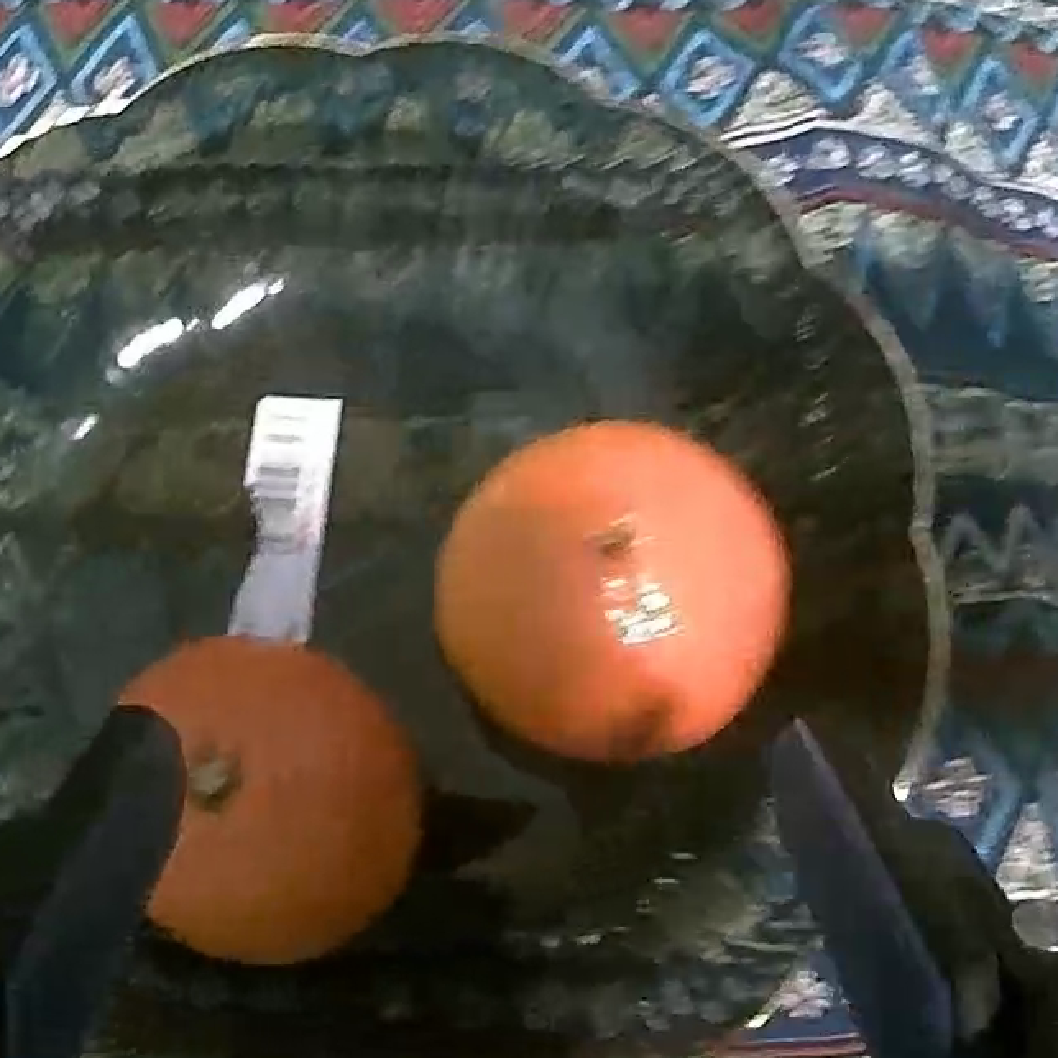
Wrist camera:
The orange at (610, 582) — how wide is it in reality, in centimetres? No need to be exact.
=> around 6 cm
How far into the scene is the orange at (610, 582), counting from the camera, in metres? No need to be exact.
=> around 0.17 m
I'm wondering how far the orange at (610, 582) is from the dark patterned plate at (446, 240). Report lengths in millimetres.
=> around 109 mm
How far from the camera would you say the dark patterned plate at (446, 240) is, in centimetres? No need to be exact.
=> around 25 cm
